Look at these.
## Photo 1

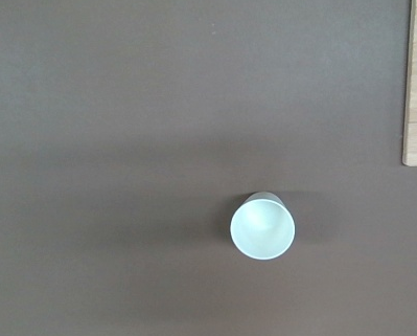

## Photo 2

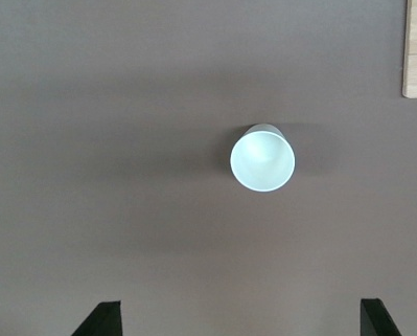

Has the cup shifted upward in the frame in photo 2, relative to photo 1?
yes
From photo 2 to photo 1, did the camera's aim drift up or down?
up
